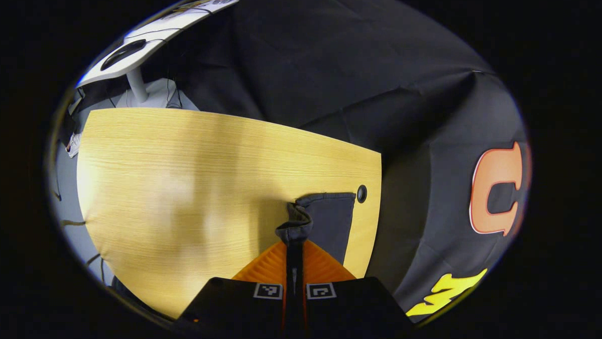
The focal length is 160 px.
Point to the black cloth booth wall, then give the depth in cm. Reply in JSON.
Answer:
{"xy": [328, 68], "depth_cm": 46.0}

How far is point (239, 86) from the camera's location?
2.155 ft

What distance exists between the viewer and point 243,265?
0.194 meters

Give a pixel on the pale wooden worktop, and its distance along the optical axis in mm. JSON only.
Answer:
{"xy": [188, 193], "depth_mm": 165}

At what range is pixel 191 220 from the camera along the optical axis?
0.531ft

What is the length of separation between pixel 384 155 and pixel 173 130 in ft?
1.818

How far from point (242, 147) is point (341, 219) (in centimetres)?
27.0

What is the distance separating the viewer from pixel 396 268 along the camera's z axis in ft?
1.123

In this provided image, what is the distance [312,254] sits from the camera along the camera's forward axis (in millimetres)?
102

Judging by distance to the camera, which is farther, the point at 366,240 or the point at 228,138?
the point at 366,240

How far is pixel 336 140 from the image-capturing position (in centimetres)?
34.6

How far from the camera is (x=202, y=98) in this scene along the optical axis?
0.681 meters

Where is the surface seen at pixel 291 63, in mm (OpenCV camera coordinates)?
(-33, -459, 485)

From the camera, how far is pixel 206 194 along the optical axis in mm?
180

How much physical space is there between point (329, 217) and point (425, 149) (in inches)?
13.27

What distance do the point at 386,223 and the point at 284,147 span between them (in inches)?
16.17

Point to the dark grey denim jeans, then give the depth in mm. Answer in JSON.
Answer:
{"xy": [328, 220], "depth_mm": 313}

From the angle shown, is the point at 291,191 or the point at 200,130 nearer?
the point at 200,130

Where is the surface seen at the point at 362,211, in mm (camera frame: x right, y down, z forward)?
(169, 129, 403)

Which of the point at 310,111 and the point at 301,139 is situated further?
the point at 310,111
